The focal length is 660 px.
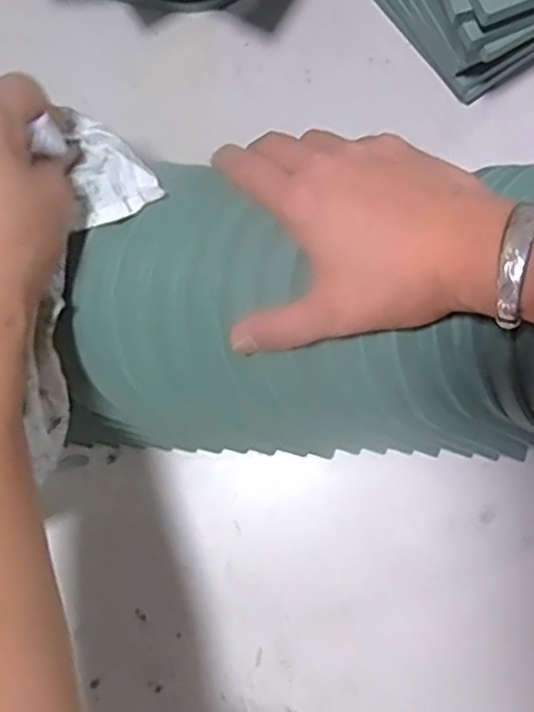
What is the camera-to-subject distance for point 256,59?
1.563 feet

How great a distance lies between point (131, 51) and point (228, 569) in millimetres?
378

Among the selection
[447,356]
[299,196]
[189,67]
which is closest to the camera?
[299,196]

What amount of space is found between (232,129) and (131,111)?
0.074 m

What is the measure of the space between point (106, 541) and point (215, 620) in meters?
0.087

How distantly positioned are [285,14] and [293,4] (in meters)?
0.011

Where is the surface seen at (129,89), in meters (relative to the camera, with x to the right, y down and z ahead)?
(-0.100, -0.198, 0.485)

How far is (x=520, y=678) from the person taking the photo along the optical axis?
421 millimetres

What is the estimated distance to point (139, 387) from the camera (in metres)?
0.346

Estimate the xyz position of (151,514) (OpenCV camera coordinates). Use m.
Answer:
(-0.073, 0.102, 0.454)

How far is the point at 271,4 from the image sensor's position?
19.01 inches

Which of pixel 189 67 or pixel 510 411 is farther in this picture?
pixel 189 67

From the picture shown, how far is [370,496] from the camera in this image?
1.431 feet

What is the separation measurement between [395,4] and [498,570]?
395 mm

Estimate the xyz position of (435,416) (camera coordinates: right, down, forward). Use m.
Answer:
(0.090, 0.031, 0.345)

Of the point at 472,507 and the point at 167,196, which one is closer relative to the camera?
the point at 167,196

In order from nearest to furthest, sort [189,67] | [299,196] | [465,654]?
[299,196], [465,654], [189,67]

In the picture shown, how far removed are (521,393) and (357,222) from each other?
0.424ft

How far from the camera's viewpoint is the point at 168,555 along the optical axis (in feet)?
1.475

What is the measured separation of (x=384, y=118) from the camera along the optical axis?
0.460m

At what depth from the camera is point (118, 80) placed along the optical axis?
1.608ft

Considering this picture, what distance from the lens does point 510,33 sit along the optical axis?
1.171ft
